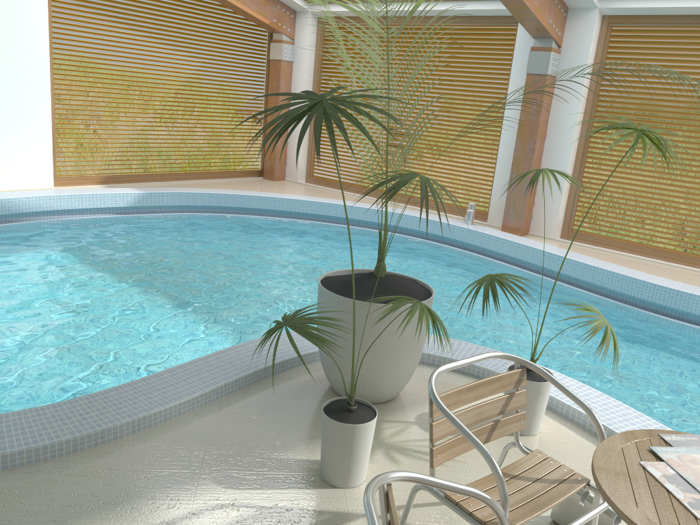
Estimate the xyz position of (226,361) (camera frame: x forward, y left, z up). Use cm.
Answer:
(359, 73, -59)

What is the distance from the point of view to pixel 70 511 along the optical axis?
2.36 metres

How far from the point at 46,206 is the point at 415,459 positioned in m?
6.69

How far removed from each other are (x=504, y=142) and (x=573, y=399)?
7017 millimetres

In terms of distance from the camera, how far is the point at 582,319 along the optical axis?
19.9 ft

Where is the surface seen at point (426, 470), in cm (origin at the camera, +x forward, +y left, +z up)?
(285, -36, -98)

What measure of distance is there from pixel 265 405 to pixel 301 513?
0.89 meters

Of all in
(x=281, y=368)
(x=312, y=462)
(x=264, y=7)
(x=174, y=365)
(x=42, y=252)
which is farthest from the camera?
(x=264, y=7)

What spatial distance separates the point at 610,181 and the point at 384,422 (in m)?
6.50

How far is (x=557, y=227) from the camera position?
28.0ft

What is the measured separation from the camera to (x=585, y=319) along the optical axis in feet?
19.9

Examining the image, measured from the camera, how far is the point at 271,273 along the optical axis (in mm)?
6560

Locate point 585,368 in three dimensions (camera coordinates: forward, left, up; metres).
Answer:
(4.87, -1.89, -0.85)

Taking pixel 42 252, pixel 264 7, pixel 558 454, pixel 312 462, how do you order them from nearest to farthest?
pixel 312 462 < pixel 558 454 < pixel 42 252 < pixel 264 7

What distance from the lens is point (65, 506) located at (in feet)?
7.82

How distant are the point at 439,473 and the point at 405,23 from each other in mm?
2010

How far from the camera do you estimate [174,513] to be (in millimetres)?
2405

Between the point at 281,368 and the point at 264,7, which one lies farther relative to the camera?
the point at 264,7

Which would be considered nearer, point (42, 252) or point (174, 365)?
point (174, 365)

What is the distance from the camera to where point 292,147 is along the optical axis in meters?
11.5

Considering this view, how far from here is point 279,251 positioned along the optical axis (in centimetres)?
752

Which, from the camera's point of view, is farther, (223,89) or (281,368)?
(223,89)

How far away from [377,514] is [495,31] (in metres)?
9.01
